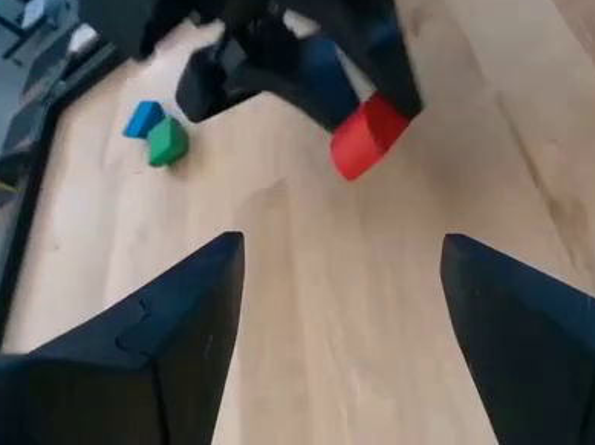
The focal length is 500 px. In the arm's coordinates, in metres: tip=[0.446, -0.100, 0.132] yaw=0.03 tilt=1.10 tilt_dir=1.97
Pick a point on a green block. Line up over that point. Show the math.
Green block: at (167, 136)
Spot straight below the gripper: (521, 382)
Gap right in the image ~ -0.228 m
Gap up in the image ~ 0.225 m
Image right, in the arm's axes = (cos(yaw), sin(yaw)) = (cos(0.03), sin(0.03)) = (1.000, 0.030)
Image up, in the arm's axes = (-sin(yaw), cos(yaw)) = (-0.030, 1.000)
Move = gap right * image right + gap up * image up = -0.228 * (1.000, 0.030) + 0.225 * (-0.030, 1.000) = (-0.235, 0.218) m
New position = tip + move = (0.446, -0.100) + (-0.235, 0.218) = (0.211, 0.118) m
Distance to move = sqrt((-0.235)**2 + 0.218**2) = 0.321 m
Lined up to begin with (within 0.02 m)? 0.321 >= 0.02, so no
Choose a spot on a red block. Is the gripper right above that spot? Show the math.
Red block: at (364, 138)
Spot straight below the gripper: (521, 382)
Gap right in the image ~ -0.020 m
Gap up in the image ~ 0.083 m
Image right, in the arm's axes = (cos(yaw), sin(yaw)) = (cos(0.03), sin(0.03)) = (1.000, 0.030)
Image up, in the arm's axes = (-sin(yaw), cos(yaw)) = (-0.030, 1.000)
Move = gap right * image right + gap up * image up = -0.020 * (1.000, 0.030) + 0.083 * (-0.030, 1.000) = (-0.022, 0.082) m
New position = tip + move = (0.446, -0.100) + (-0.022, 0.082) = (0.424, -0.018) m
Distance to move = sqrt((-0.022)**2 + 0.082**2) = 0.085 m
Lined up (within 0.02 m)? 0.085 >= 0.02, so no
